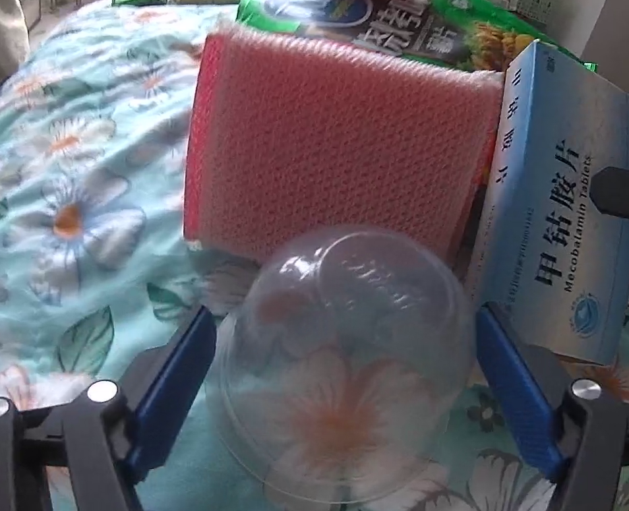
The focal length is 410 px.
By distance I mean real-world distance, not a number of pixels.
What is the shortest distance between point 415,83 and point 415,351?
83 mm

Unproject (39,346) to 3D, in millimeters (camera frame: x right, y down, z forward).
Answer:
(-103, 37, 125)

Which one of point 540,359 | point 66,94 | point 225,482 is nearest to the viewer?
point 540,359

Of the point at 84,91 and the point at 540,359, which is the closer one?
the point at 540,359

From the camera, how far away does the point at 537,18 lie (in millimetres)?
1188

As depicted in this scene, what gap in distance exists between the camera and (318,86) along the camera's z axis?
0.121m

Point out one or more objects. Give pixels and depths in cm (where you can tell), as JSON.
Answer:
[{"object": "pink foam block", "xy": [338, 157], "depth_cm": 13.0}, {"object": "floral bed", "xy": [35, 210], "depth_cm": 16.1}, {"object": "clear plastic dome cup", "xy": [345, 368]}]

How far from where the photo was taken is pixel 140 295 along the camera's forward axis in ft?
0.485

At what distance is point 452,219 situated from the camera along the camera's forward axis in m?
0.146

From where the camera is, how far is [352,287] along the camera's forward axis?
0.307ft

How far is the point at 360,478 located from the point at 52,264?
14.3cm

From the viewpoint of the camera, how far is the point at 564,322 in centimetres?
13.1

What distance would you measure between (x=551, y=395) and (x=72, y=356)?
0.147 metres

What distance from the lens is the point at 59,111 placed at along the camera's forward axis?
212 mm

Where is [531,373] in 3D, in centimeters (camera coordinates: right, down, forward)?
(4.7, 2.7, 7.8)

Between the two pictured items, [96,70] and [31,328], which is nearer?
[31,328]

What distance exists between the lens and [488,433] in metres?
0.135

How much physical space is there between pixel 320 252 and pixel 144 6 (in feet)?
1.494
